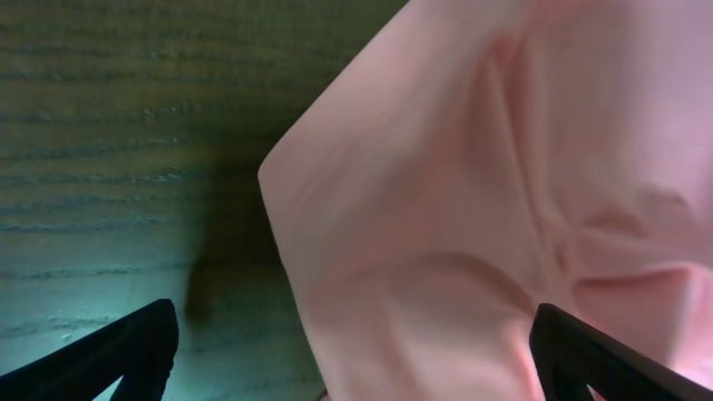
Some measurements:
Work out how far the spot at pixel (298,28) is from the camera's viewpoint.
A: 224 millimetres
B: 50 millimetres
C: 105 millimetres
C: 105 millimetres
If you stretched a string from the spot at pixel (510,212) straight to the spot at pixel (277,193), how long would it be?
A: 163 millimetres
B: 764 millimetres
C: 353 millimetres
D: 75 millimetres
D: 75 millimetres
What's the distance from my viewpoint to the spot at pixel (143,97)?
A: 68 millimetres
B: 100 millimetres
B: 100 millimetres
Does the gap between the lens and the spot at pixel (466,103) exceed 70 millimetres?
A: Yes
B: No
A: Yes
